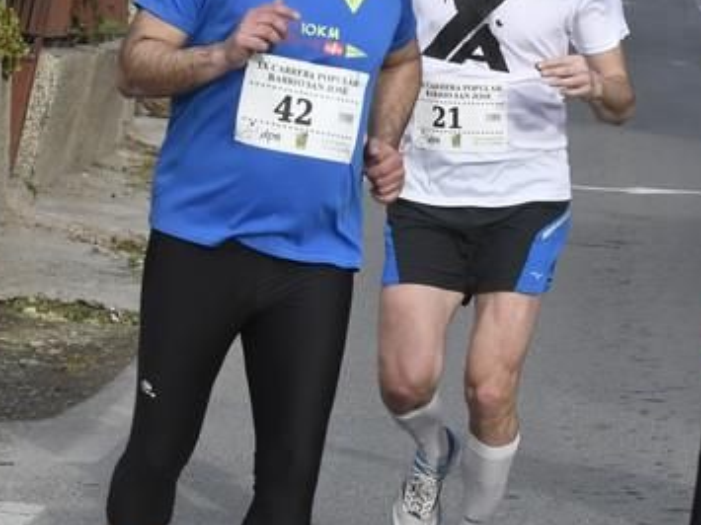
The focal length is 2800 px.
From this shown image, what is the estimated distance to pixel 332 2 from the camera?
18.7ft

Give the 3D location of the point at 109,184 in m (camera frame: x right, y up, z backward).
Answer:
(-1.53, 0.50, -18.00)

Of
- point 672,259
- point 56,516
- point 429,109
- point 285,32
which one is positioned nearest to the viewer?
point 285,32

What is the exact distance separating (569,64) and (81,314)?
6.07 m

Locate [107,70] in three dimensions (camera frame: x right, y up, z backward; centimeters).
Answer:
(-164, 130, -1905)

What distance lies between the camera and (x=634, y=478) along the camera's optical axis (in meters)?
9.02

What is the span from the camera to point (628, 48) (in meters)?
39.0

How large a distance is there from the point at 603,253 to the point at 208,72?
10266 mm

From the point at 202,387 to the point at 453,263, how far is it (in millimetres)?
1478

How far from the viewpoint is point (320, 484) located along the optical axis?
881 cm

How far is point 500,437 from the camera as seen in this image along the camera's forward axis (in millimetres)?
7231

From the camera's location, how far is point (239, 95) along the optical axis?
564cm

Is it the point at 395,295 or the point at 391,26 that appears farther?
the point at 395,295

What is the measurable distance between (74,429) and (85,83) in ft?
28.1

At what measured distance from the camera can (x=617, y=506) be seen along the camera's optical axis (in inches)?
336

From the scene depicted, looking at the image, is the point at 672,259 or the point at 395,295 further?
the point at 672,259

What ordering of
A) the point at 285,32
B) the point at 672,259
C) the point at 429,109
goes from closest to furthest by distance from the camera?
the point at 285,32
the point at 429,109
the point at 672,259

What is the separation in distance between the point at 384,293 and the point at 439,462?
52cm

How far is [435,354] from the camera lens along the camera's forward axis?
7.14 meters

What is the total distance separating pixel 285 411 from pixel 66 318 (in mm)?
6764

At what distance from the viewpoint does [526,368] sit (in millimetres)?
11431

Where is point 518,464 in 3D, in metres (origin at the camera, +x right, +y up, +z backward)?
(0.56, -0.67, -9.29)
